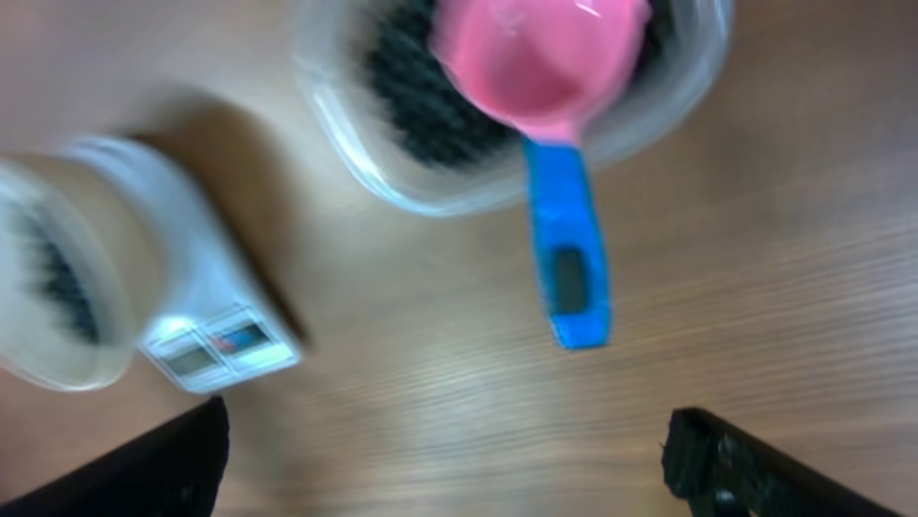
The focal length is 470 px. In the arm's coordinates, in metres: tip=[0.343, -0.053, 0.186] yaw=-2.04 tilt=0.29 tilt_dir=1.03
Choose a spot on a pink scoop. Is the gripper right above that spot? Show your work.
Pink scoop: at (537, 56)
Spot straight below the gripper: (530, 245)
Offset right in the picture: about -0.006 m
Offset up in the picture: about 0.070 m
Picture right, in the arm's axes = (cos(yaw), sin(yaw)) = (cos(-2.04), sin(-2.04)) = (-0.452, -0.892)
Picture up, in the arm's axes = (-sin(yaw), cos(yaw)) = (0.892, -0.452)
Move = offset right * picture right + offset up * picture up = -0.006 * (-0.452, -0.892) + 0.070 * (0.892, -0.452) = (0.065, -0.026) m
Target = tip + move = (0.343, -0.053) + (0.065, -0.026) = (0.408, -0.079) m
Length of the move = sqrt(0.065^2 + (-0.026)^2) = 0.070 m
Lined up (within 0.02 m)? 0.070 >= 0.02, so no
